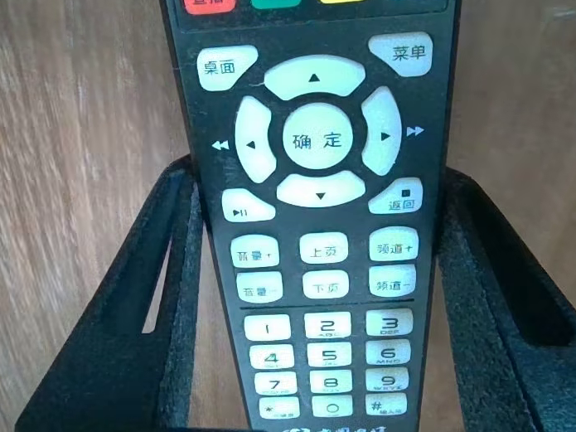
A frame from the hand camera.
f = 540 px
the remote at (317, 137) to the spot at (164, 215) straight line = 3.2 centimeters
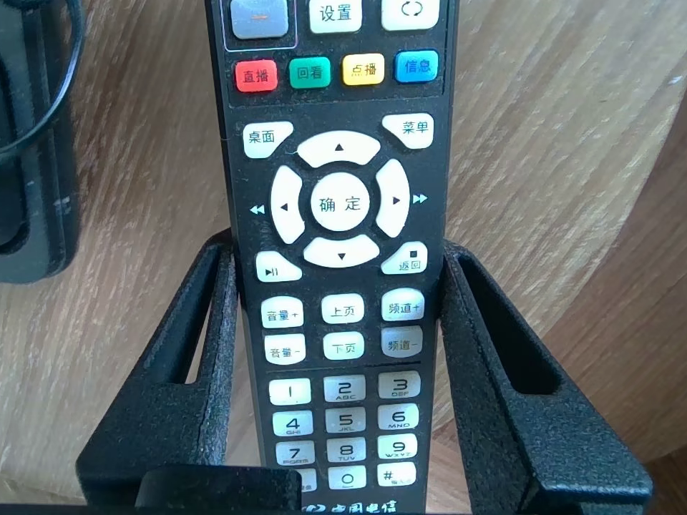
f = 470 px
the remote at (338, 204) to the spot at (365, 80) straight line = 2.5 centimeters
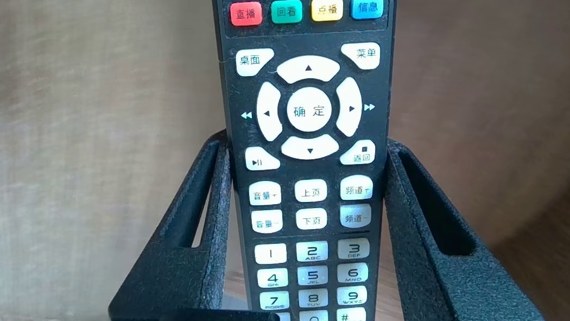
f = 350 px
the spot at (333, 312) to the black remote control at (306, 92) straight line = 7.8 centimeters
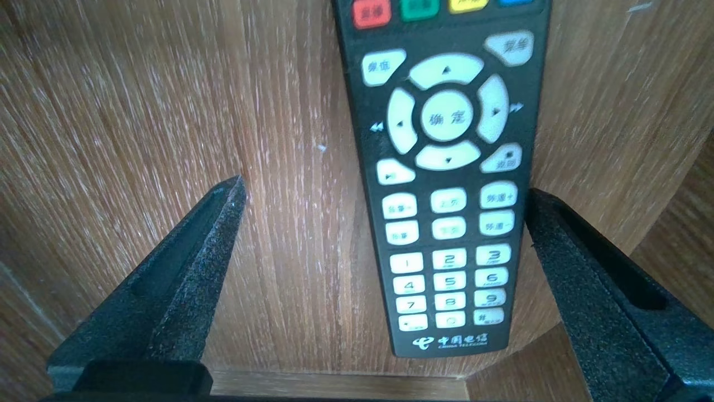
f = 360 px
the open drawer at (167, 111) to the black remote control at (447, 183) straight line = 9.2 centimeters
